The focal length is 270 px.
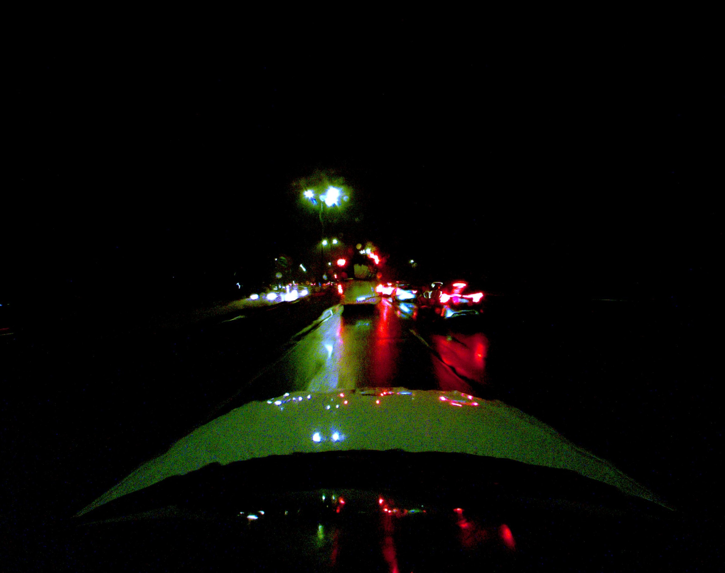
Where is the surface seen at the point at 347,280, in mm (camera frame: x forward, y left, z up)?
(15149, 1098, 236)

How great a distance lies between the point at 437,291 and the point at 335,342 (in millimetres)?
4648

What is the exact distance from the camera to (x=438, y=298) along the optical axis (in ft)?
31.7

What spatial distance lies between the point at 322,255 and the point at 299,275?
1408 cm

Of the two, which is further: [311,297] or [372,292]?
[311,297]

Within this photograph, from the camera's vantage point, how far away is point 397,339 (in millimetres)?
7373

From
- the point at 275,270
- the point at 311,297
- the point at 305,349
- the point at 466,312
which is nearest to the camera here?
the point at 305,349

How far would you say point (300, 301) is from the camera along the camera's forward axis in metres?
14.5

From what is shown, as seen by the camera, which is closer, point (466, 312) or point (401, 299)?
point (466, 312)

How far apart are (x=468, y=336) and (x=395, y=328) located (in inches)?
102

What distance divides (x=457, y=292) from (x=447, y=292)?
0.35 metres

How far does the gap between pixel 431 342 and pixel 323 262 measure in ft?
68.8

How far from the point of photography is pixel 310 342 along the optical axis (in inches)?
283

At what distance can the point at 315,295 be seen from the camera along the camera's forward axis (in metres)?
22.1

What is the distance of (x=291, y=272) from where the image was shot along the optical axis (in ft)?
42.0

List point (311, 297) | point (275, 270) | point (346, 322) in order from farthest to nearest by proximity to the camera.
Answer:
point (311, 297), point (346, 322), point (275, 270)

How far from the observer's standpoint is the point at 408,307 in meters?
21.4

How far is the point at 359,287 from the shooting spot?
597 inches

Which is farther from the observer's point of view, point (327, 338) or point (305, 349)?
point (327, 338)

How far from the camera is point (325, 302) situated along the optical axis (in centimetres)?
2033

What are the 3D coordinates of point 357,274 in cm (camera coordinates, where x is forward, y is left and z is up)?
(1516, 54, 57)

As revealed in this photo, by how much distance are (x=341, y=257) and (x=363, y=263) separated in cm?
131

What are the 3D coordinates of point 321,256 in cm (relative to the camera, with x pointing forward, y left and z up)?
(2682, 456, 275)
